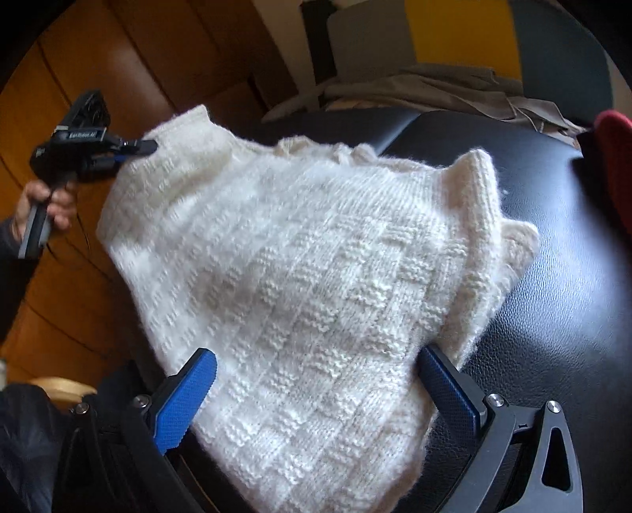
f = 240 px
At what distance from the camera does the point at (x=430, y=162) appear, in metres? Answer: Around 0.223 m.
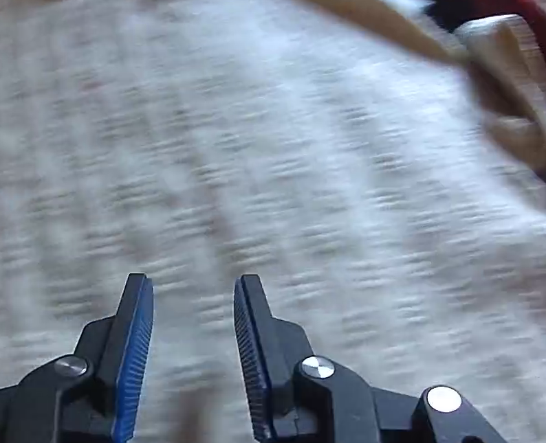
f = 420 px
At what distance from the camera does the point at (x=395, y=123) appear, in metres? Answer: Around 0.242 m.
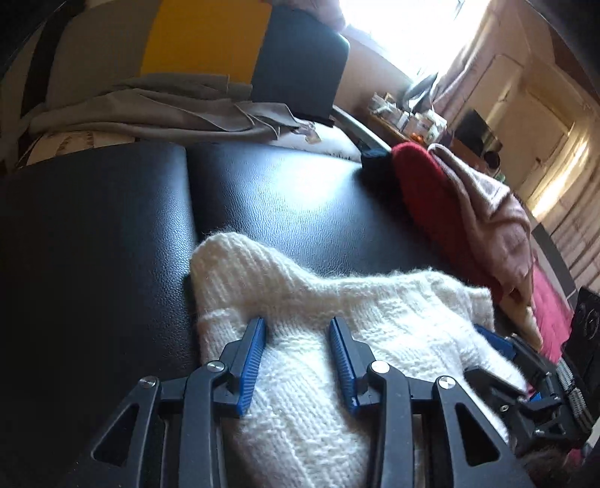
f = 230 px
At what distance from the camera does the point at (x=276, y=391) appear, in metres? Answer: Around 0.085 m.
